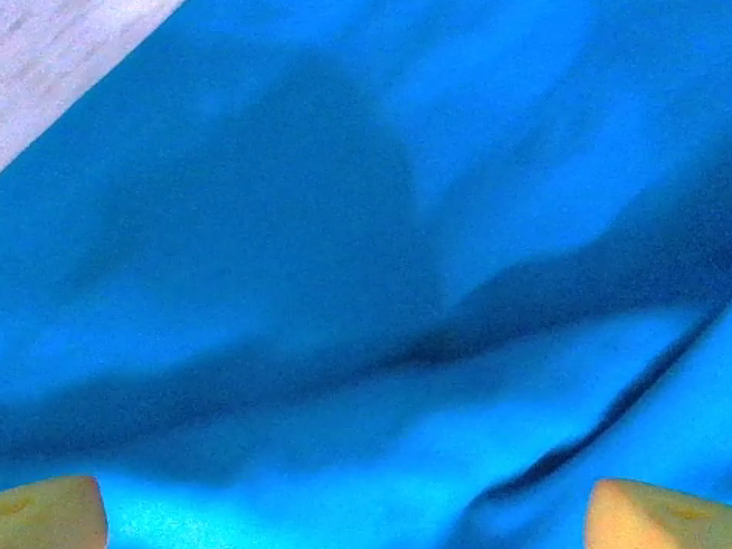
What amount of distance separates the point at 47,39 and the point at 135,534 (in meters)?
0.138

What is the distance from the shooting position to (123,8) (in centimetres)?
16.4

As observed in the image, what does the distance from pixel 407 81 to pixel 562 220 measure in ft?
0.181

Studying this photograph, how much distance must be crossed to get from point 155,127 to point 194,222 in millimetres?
27

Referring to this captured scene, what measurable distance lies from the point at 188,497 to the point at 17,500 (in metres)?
0.081

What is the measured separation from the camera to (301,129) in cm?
16.1

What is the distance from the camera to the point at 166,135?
0.160 meters

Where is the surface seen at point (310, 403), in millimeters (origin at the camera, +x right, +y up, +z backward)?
(-15, -35, -161)

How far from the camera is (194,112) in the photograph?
0.160 m

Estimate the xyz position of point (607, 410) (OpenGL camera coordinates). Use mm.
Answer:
(64, -36, -162)

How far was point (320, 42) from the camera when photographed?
161mm

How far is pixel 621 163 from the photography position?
0.163 meters

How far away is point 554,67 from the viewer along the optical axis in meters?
0.163

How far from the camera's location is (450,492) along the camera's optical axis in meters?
0.158

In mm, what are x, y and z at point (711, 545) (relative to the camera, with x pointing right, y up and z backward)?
(39, -31, -70)

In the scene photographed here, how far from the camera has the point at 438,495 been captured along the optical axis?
0.157m

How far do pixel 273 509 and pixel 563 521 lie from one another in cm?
7.7

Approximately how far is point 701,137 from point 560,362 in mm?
70
